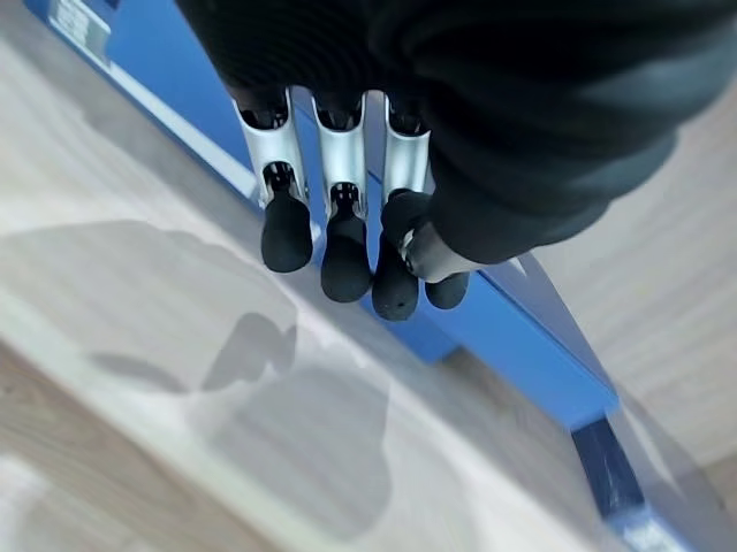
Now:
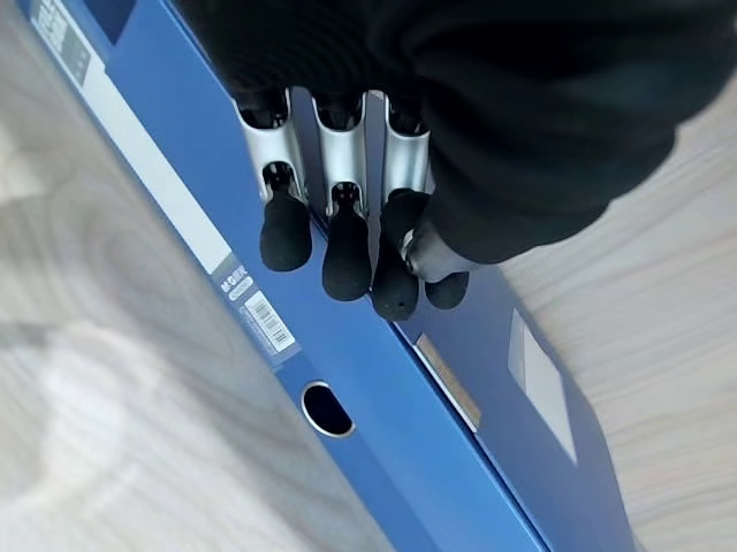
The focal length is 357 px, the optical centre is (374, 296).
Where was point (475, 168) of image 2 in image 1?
on the gripper
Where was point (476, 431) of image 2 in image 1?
hidden
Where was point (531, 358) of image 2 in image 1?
hidden
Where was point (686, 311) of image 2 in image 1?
hidden
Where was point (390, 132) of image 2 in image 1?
on the gripper
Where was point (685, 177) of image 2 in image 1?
hidden
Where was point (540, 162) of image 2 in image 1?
on the gripper
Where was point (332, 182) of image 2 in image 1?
on the gripper
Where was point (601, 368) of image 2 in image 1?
hidden
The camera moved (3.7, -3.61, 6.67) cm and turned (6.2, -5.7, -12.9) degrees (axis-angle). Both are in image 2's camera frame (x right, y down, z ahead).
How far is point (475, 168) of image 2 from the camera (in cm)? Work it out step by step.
Match in image 1: it moves with the camera, so can't triangulate
Depth by eye: about 5.7 cm
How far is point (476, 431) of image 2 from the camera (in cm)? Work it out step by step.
Match in image 1: hidden, so can't triangulate
Depth by eye: about 11.7 cm
